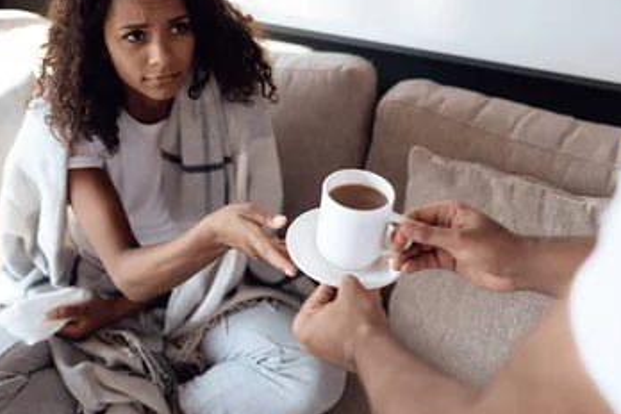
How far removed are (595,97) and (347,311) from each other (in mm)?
1072

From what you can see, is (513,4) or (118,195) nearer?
(118,195)

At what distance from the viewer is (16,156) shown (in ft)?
4.39

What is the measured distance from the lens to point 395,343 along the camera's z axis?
2.55ft

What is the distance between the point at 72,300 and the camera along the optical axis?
133cm

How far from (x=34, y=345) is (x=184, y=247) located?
1.20 feet

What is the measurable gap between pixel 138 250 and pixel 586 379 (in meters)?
0.92

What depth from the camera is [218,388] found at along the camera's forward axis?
1.33 metres

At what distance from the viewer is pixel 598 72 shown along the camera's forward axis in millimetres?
1556

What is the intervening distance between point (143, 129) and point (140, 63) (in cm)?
17

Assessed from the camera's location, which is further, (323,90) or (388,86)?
(388,86)

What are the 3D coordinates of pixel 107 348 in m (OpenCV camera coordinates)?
(-0.35, 0.24, 1.34)

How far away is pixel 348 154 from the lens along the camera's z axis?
156 cm

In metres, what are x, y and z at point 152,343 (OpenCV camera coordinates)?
(-0.29, 0.25, 1.41)

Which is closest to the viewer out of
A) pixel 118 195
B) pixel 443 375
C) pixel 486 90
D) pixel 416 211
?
pixel 443 375

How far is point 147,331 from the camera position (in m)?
1.44

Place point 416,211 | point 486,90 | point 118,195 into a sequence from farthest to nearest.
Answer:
point 486,90 > point 118,195 > point 416,211

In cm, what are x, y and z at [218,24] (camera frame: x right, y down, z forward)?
(-16, -33, 135)

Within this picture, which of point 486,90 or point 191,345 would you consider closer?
point 191,345

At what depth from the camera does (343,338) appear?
85cm

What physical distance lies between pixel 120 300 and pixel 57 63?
452 millimetres

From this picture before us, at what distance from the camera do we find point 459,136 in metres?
1.45

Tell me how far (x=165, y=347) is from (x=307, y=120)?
514 millimetres
